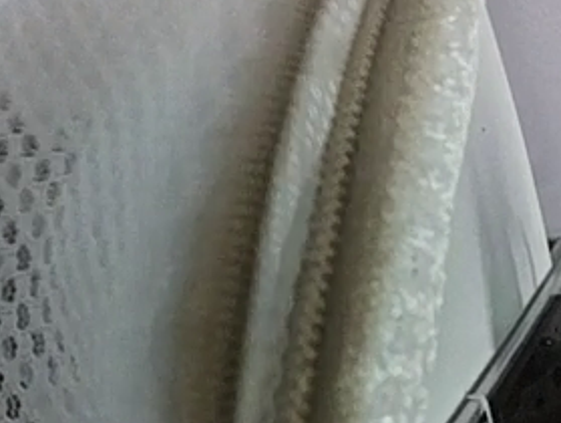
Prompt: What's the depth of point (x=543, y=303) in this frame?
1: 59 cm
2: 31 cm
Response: 1: 59 cm

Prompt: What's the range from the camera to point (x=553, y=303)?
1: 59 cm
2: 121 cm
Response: 1: 59 cm

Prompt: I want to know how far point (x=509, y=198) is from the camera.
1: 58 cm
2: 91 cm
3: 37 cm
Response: 1: 58 cm

